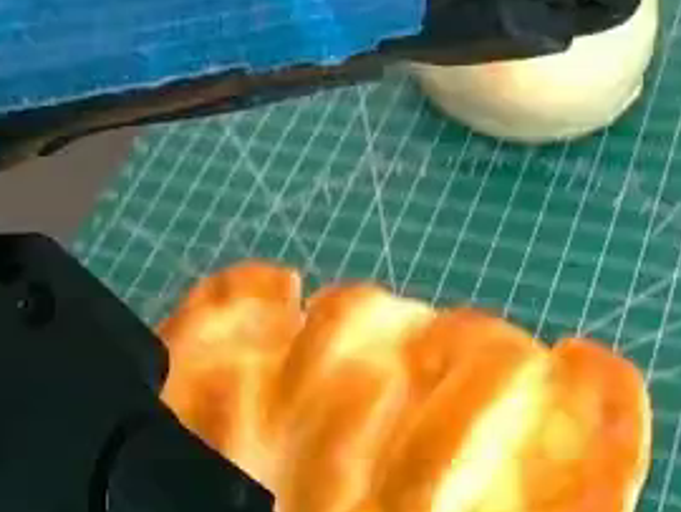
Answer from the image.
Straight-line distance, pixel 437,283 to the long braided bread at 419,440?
About 77 mm.

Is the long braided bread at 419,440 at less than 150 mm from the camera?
no

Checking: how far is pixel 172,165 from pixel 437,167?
Approximately 85 mm.

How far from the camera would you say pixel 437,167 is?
About 282 mm from the camera.

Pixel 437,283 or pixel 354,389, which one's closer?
Looks like pixel 354,389.

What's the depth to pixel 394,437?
Close to 192 mm.

